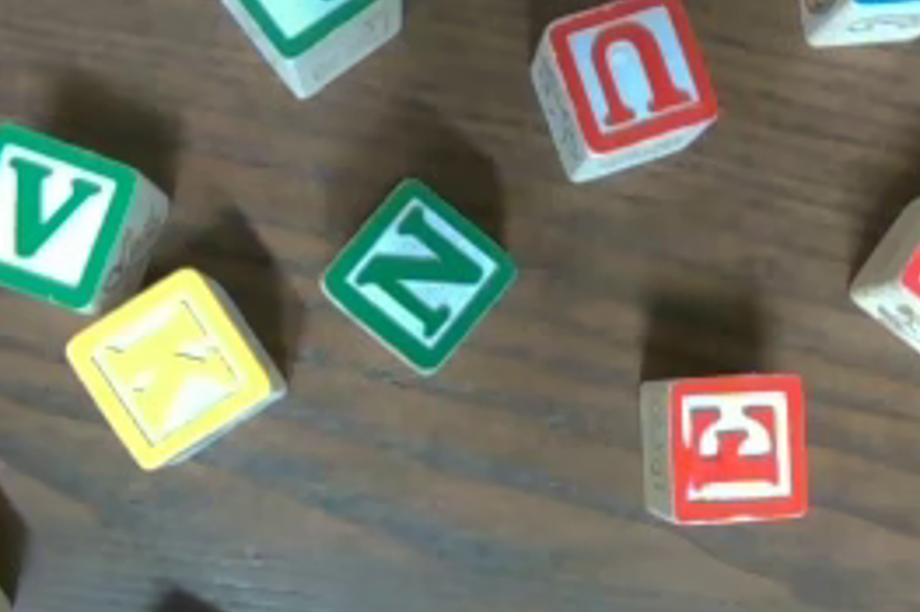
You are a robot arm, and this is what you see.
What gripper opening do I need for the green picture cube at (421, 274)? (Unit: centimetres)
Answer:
3.0cm.
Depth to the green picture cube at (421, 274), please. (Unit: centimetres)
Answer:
23.0cm.
